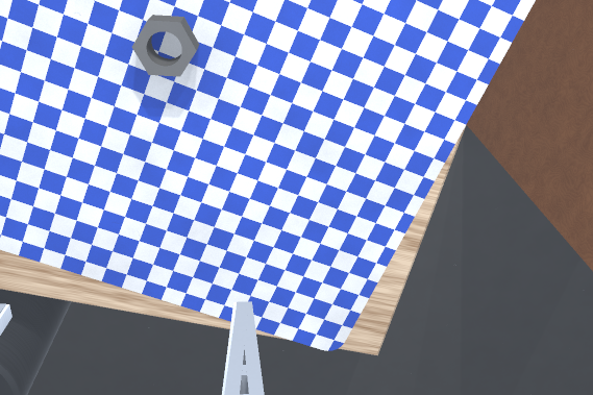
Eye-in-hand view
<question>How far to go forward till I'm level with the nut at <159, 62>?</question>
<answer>~210 mm</answer>
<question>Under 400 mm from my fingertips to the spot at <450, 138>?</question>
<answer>yep</answer>
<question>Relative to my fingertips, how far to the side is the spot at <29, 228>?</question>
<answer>127 mm left</answer>
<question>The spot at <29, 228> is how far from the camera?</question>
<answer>~412 mm</answer>
